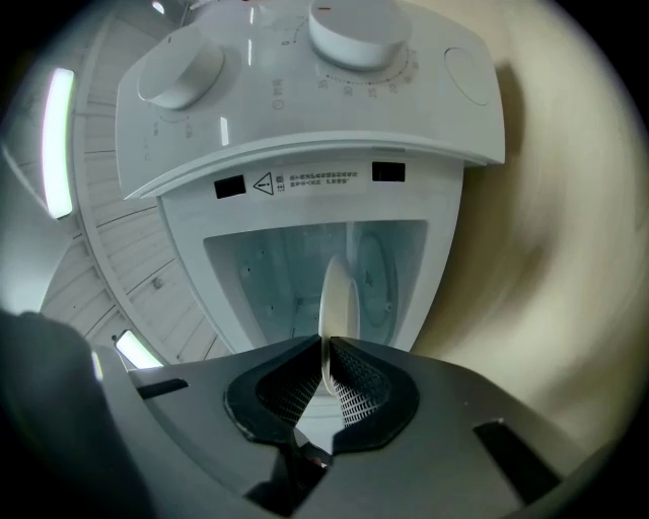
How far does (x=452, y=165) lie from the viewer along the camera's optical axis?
0.282 feet

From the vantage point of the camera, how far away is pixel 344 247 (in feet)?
1.341

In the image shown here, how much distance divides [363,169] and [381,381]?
119mm

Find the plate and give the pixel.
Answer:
(337, 299)

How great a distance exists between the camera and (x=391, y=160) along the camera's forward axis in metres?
0.087

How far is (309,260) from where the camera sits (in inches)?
16.33

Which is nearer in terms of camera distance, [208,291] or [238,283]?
[208,291]

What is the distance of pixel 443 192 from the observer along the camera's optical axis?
96 mm

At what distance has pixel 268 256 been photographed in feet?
1.042

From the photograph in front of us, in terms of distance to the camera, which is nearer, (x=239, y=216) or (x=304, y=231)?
(x=239, y=216)

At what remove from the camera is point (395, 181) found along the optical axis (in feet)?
0.306

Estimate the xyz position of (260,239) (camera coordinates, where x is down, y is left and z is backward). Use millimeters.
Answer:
(-37, 127, -285)

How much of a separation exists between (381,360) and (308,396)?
0.062 m

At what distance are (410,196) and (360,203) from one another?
0.038m

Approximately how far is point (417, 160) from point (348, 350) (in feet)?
0.435

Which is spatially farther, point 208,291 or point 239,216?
point 208,291

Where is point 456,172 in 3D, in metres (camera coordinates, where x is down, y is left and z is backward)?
(-0.067, -0.103, -0.088)

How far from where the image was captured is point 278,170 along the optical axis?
0.087 meters
